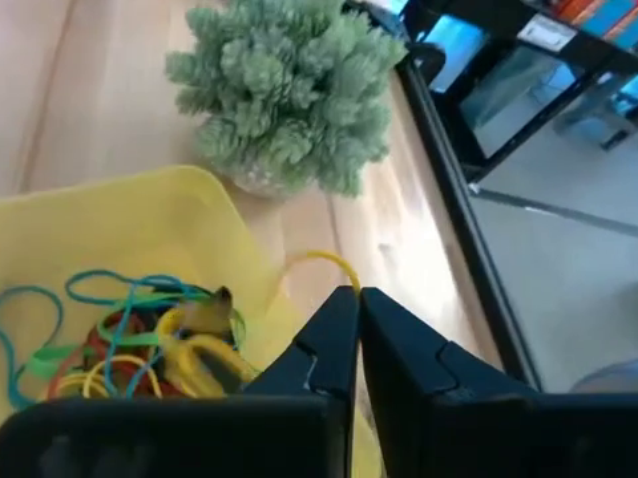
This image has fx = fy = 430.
### At what distance from the camera does the surface at [298, 185] appear? [cm]
27.1

### Compare the surface at [145, 150] with the surface at [227, 357]: which one is closer to the camera?
surface at [227, 357]

### Please compute the straight-line distance between the surface at [60, 294] and the surface at [408, 45]. [cm]
47.6

### From where this photo was taken, how far away is the surface at [629, 284]? [cm]
231.0

### How far back from the surface at [60, 294] is the surface at [433, 302] along the optical axis? [cm]
12.7

### camera to the surface at [408, 45] distance pls
[cm]
53.4

### Measure the straight-line distance from the surface at [298, 185] to the surface at [433, 302]. [cm]
16.5

### dist the surface at [145, 150] to the surface at [629, 284]? [cm]
271.6

